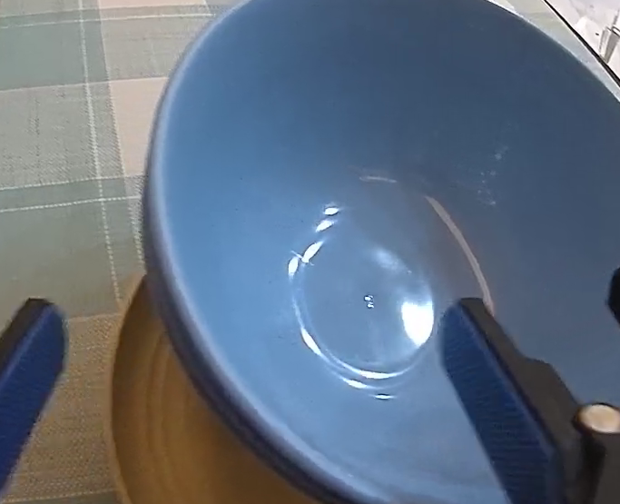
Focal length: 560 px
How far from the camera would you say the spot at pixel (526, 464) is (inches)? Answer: It's roughly 3 inches from the lens.
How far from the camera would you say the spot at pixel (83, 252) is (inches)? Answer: It's roughly 9 inches from the lens.
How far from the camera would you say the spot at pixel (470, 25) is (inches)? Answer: It's roughly 7 inches from the lens.
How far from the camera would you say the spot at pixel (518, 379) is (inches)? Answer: It's roughly 4 inches from the lens.
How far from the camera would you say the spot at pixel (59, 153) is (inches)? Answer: It's roughly 10 inches from the lens.
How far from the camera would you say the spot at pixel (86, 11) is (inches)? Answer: It's roughly 13 inches from the lens.
